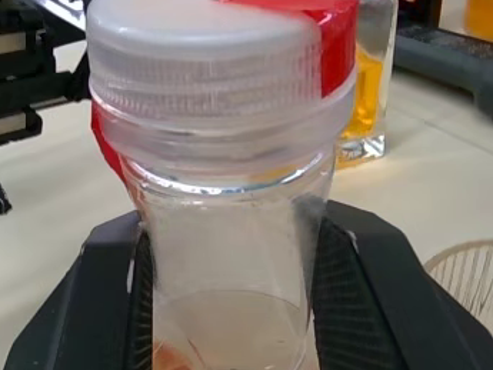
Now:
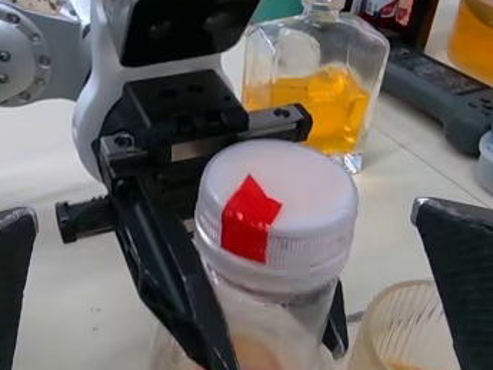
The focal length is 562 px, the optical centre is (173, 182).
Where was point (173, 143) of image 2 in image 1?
moved
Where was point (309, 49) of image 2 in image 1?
hidden
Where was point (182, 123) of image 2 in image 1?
moved
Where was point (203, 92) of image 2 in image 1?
moved
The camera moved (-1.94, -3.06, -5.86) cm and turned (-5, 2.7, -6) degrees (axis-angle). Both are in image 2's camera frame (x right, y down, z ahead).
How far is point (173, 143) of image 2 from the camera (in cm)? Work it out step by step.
Match in image 1: it moved, so can't triangulate
Depth ≈ 18.9 cm
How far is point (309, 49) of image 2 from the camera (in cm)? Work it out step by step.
Match in image 1: hidden, so can't triangulate
Depth ≈ 39.8 cm
